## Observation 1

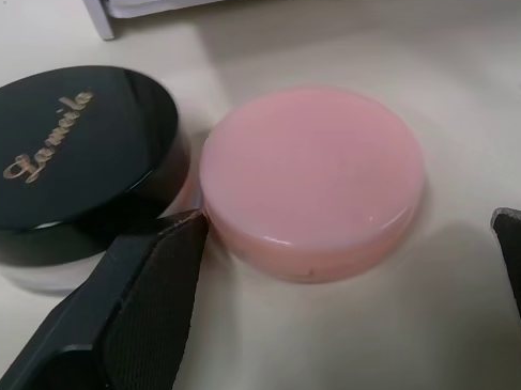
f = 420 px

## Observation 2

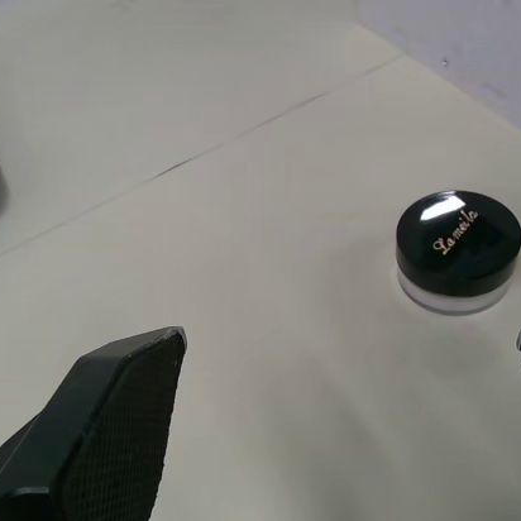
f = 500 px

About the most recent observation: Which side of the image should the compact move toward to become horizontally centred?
left
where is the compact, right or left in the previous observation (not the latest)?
left
